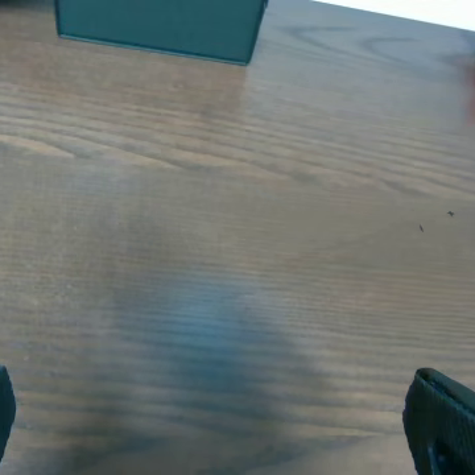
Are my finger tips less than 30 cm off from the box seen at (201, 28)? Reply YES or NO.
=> NO
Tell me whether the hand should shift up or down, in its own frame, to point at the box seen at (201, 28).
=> up
